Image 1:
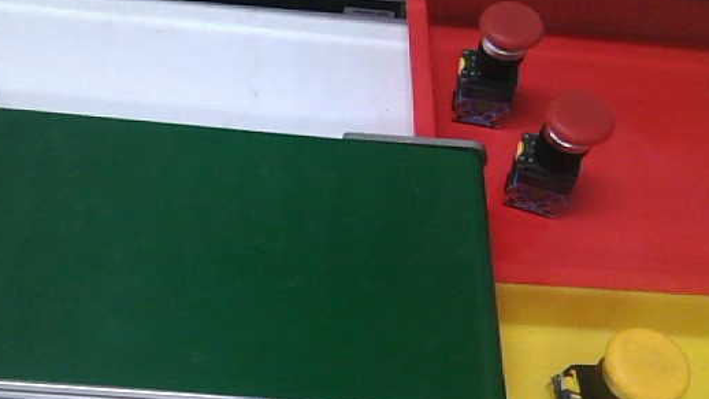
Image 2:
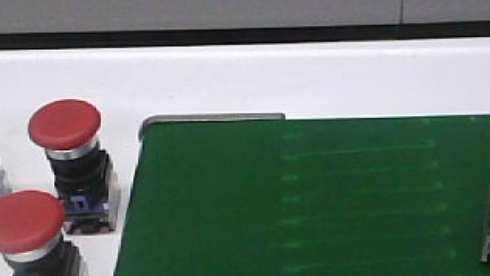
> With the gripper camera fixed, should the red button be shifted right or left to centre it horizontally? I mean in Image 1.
Left.
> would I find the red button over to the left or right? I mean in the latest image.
Left.
